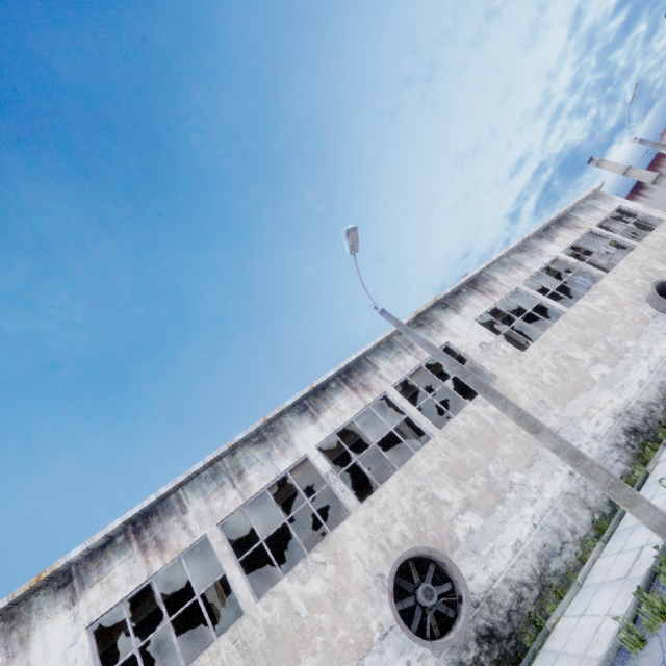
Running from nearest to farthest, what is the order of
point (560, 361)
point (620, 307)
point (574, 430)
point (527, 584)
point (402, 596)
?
point (527, 584)
point (574, 430)
point (560, 361)
point (620, 307)
point (402, 596)

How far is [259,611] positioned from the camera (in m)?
9.55

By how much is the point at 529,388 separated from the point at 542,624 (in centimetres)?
781

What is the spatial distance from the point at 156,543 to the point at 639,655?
1212cm

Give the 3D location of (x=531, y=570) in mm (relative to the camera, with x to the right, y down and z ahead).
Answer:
(5869, 7040, 9859)

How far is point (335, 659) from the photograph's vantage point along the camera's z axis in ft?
29.0

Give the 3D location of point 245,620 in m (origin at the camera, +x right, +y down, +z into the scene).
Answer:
(-2.49, 8.15, 9.44)

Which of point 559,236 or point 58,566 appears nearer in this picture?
point 58,566

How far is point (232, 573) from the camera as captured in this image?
10.2 meters

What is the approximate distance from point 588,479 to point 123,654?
79.5ft

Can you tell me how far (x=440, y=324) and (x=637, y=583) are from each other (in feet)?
35.9

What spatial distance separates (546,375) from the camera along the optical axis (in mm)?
14156

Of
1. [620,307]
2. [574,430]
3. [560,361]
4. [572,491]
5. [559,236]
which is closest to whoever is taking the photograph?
[572,491]

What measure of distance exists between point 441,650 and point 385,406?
9240 mm

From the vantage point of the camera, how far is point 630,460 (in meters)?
11.7

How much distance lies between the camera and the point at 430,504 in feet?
36.6

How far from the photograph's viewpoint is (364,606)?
952 cm

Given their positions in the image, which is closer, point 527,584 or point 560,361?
point 527,584

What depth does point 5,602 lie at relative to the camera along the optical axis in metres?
9.64

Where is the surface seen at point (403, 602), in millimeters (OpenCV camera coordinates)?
(2055, 7870, 9742)

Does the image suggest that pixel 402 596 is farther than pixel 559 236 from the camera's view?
Yes

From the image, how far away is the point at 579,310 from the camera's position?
16.5 metres

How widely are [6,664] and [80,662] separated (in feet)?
6.74
